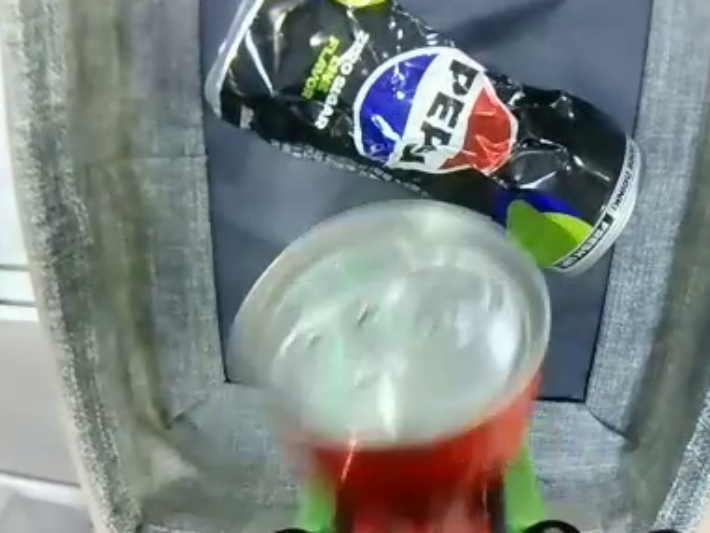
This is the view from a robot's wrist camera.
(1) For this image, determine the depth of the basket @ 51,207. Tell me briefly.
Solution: 7.3 inches.
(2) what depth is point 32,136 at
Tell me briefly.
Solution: Somewhere near 6.8 inches.
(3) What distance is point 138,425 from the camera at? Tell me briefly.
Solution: 10.3 inches, roughly.
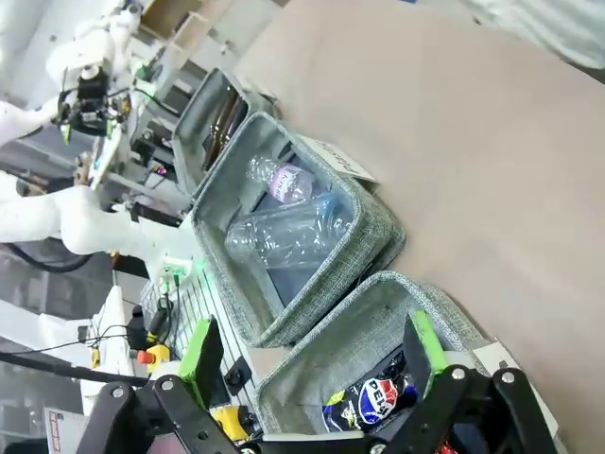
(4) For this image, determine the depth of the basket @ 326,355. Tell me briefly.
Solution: 14.4 inches.
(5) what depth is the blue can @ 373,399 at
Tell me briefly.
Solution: Somewhere near 11.5 inches.
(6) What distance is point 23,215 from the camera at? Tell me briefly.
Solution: 23.7 inches, roughly.
